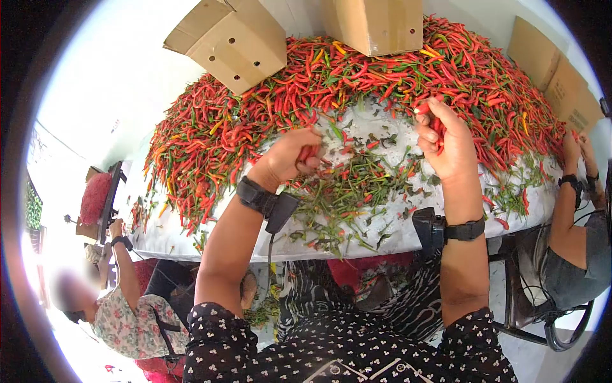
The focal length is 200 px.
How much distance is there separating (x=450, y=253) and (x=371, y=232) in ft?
0.45

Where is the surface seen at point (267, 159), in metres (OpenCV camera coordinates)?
(-0.082, -0.063, 0.273)

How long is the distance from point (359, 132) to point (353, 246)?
0.24 m

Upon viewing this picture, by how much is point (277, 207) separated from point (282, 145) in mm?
98

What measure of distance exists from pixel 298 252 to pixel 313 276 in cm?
22.2

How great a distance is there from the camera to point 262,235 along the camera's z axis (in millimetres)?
355

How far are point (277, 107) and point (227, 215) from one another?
0.31 m

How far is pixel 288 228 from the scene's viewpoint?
35.3 centimetres

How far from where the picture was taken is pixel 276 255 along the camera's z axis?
329 millimetres

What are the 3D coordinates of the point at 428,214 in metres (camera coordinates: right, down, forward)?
(0.142, 0.016, 0.238)

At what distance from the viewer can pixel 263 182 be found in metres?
0.28

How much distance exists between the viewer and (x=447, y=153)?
0.642 feet

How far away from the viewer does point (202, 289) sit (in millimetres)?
220

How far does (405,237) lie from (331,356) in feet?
0.72

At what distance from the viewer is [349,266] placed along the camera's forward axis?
2.881 feet

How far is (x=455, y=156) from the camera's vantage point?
0.615 feet

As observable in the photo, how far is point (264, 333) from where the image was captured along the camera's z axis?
3.089ft

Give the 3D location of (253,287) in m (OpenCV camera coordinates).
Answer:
(-0.409, 0.498, 1.025)
